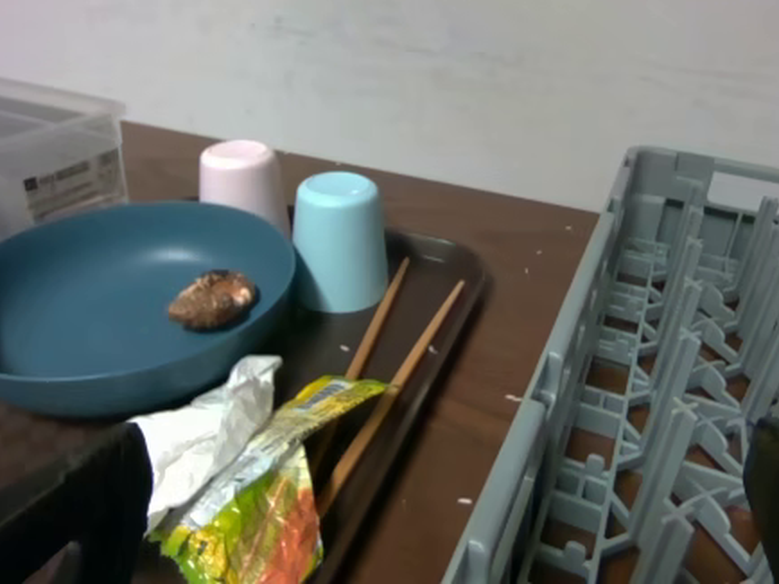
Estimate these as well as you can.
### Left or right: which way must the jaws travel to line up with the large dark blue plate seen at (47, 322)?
left

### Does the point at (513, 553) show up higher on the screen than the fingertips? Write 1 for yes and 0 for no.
0

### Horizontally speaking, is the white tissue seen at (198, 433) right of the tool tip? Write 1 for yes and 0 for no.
0

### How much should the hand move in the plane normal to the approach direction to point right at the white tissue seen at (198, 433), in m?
0.117 m to the left, then 0.113 m down

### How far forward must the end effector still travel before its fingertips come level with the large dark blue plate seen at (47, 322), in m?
0.251 m

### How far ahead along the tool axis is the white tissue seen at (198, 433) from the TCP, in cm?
13.6 cm

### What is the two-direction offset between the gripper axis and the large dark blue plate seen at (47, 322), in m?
0.264 m to the left, then 0.123 m down

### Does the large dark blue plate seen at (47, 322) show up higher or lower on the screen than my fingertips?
higher

